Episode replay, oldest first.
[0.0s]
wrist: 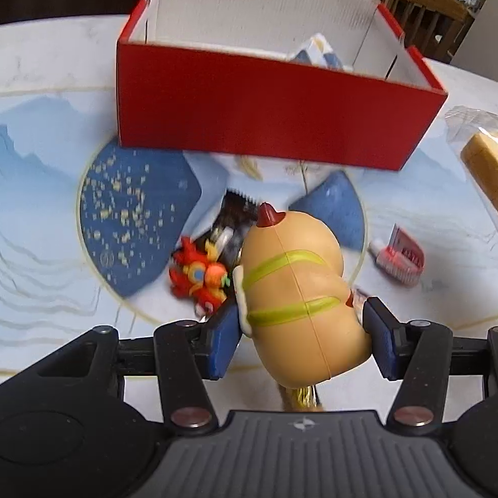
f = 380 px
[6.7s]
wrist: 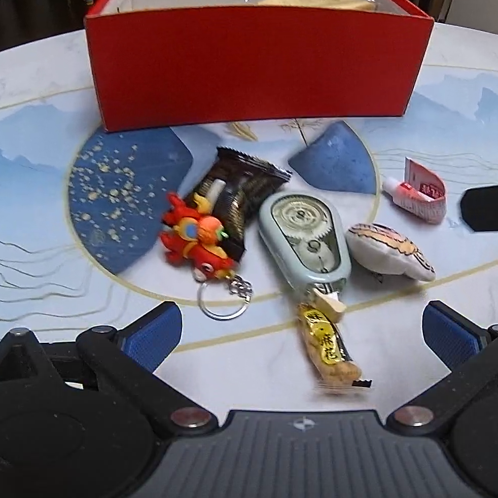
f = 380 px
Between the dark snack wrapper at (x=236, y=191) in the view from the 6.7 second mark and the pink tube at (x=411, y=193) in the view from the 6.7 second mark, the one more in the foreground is the dark snack wrapper.
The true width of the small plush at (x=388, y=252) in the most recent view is 2.5 centimeters.
